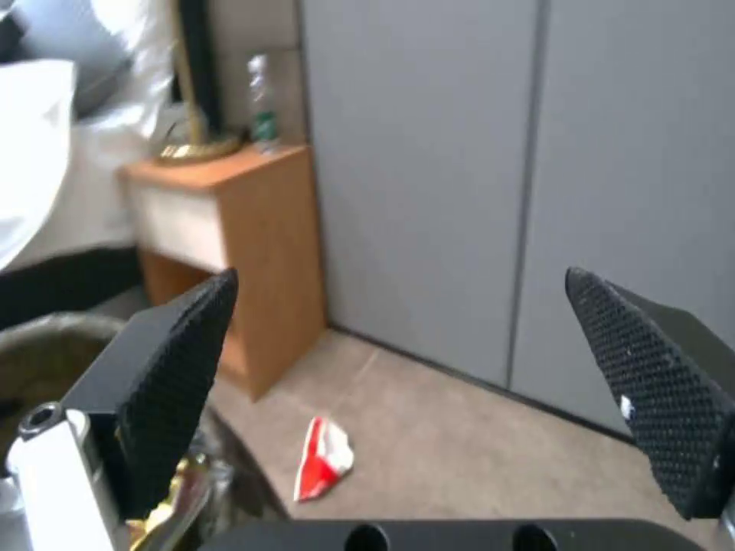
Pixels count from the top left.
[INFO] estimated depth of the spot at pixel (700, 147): 56.8cm
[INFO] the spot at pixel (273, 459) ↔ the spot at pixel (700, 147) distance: 90.0cm
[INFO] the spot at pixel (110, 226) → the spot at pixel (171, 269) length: 19.8cm
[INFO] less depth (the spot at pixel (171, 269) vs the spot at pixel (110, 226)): The spot at pixel (110, 226)
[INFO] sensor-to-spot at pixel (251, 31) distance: 102.6cm
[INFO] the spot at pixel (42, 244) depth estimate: 84.6cm
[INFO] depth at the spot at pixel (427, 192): 87.0cm
